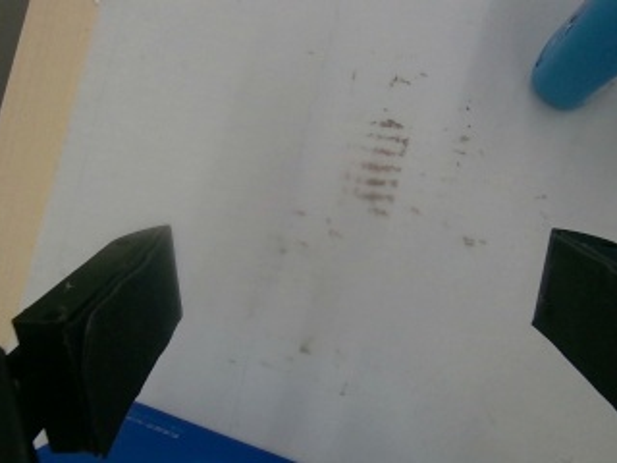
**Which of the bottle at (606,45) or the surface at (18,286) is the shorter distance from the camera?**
The bottle at (606,45).

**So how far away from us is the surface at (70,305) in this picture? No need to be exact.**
6 cm.

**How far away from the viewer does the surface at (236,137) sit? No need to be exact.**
33 cm.

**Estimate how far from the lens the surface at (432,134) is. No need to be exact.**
31 cm.

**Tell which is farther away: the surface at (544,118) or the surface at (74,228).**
The surface at (74,228).

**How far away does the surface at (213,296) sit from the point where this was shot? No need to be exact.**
33 cm.

